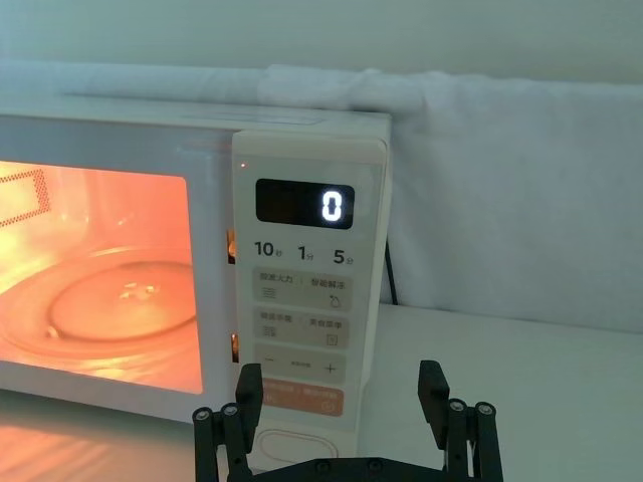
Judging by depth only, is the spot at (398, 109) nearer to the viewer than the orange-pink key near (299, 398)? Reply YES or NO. NO
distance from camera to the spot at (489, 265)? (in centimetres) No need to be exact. Depth: 51 cm.
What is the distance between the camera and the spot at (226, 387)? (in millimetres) Depth: 268 mm.
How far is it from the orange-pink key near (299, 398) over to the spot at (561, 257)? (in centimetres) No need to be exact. They're about 40 cm apart.
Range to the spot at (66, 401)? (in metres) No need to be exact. Somewhere near 0.36 m.
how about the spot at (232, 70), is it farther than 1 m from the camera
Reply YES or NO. NO
